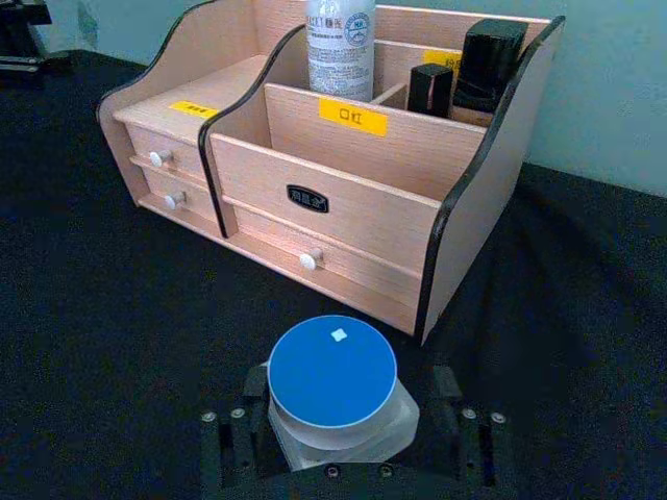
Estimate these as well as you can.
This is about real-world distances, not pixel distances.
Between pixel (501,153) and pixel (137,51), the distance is 27 in.
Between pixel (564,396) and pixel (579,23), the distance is 11 in.
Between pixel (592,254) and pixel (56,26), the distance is 39 in.
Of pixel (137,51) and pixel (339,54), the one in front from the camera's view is pixel (339,54).
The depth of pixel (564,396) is 8 in.
